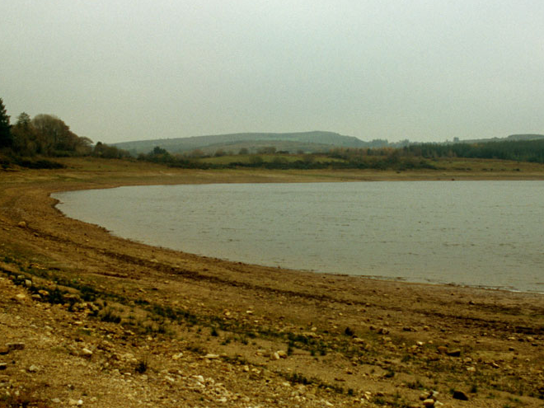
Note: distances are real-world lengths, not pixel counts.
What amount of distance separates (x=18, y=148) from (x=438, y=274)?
6830 centimetres

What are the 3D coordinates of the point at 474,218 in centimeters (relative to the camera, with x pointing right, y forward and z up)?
(1542, 3896, -104)

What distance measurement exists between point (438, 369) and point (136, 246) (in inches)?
589

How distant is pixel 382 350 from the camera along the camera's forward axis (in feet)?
31.0

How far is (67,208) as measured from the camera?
118 feet

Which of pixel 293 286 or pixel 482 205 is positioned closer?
pixel 293 286

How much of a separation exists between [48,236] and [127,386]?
16081mm

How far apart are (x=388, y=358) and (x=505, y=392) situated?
1895 mm

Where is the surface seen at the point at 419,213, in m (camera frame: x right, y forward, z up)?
(11.95, 41.42, -0.78)

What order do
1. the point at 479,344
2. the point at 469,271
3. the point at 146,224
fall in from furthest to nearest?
the point at 146,224
the point at 469,271
the point at 479,344

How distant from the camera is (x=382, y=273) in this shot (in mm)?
18621

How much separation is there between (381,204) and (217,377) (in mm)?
45936

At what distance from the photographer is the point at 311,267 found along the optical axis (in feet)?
63.6

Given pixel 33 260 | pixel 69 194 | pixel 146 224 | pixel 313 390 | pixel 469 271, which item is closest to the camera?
pixel 313 390

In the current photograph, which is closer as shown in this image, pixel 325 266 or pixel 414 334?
pixel 414 334

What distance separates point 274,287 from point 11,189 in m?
34.3

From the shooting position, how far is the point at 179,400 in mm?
5893

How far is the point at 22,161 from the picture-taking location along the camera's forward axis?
210 feet

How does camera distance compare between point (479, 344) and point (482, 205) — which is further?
point (482, 205)

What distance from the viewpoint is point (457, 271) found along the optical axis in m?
19.4

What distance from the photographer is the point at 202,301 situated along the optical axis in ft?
40.0

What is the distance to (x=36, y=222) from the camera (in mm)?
24652

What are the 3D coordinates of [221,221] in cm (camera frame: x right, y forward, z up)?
(-337, 3336, -113)
